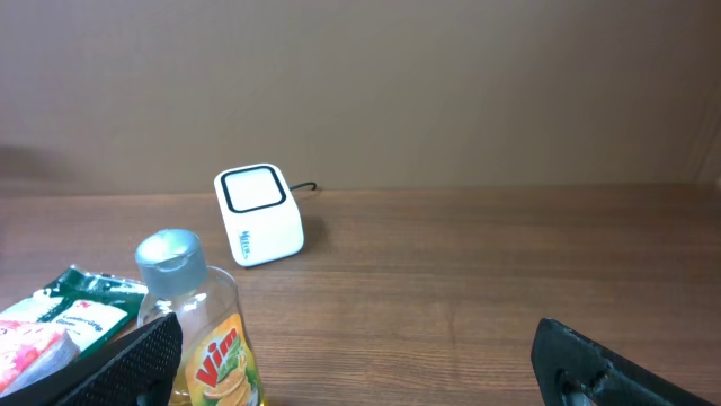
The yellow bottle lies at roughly 190 mm from the camera.
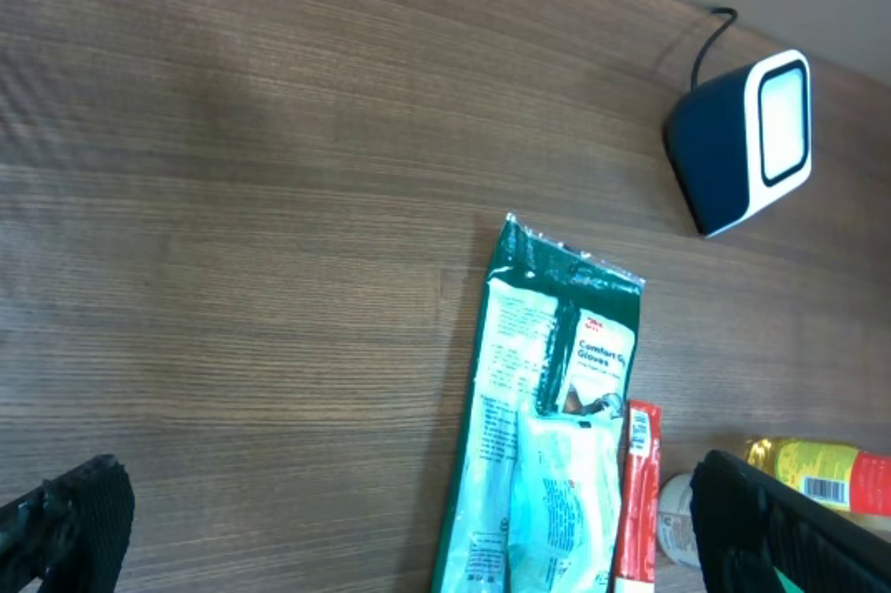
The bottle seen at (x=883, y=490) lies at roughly 359 mm from the camera.
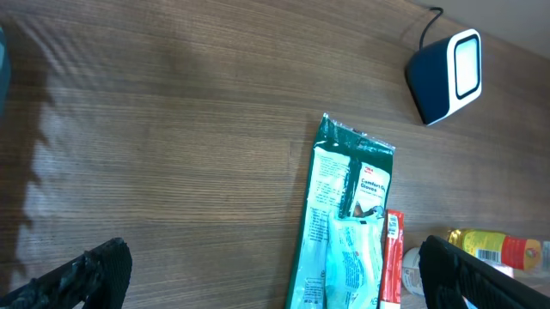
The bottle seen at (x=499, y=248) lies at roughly 381 mm from the camera.
